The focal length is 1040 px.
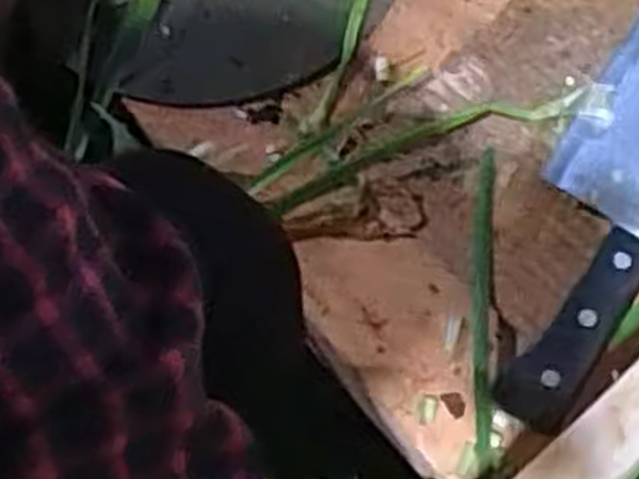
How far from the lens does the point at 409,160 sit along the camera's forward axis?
1.641ft

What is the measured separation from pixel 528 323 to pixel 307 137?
142 mm

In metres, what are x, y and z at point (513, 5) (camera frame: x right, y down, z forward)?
(0.102, -0.123, 0.534)

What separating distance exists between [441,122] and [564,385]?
0.15m

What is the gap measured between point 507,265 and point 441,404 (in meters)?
0.07

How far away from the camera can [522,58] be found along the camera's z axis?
51.6cm

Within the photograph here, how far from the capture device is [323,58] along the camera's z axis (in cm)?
53.6

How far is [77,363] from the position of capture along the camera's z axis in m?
0.28

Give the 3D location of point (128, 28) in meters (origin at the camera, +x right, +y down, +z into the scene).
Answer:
(-0.098, -0.110, 0.553)

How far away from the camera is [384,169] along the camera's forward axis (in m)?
0.50

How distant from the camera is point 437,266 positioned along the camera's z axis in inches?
19.02

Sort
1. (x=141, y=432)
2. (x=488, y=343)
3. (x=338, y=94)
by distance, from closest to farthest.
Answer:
(x=141, y=432), (x=488, y=343), (x=338, y=94)

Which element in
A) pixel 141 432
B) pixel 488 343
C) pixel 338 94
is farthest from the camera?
pixel 338 94

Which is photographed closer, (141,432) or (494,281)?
(141,432)

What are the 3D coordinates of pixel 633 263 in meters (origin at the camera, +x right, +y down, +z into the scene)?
(0.136, 0.011, 0.439)

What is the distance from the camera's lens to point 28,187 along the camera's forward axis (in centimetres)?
28.2

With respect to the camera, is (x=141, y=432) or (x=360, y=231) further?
(x=360, y=231)

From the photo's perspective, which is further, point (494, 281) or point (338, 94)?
point (338, 94)

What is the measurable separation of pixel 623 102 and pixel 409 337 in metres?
0.15

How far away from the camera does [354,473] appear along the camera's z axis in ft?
2.16

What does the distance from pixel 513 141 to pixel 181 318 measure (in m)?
0.25

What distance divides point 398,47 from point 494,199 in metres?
0.10

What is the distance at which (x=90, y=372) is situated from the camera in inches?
11.04
